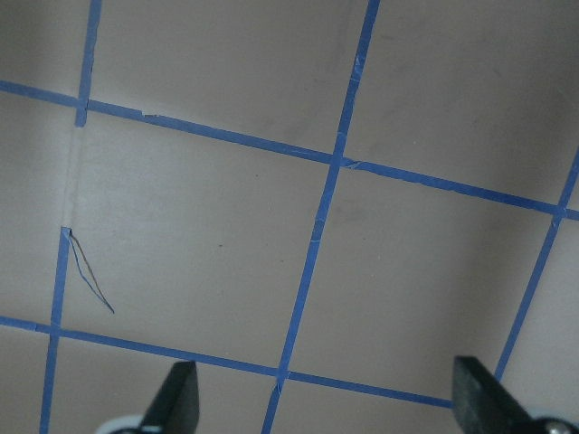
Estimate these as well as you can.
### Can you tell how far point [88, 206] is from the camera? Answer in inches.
16.3 inches

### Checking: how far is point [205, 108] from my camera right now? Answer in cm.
39.7 centimeters

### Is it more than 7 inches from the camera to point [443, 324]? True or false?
true

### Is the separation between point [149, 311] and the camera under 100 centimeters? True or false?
true

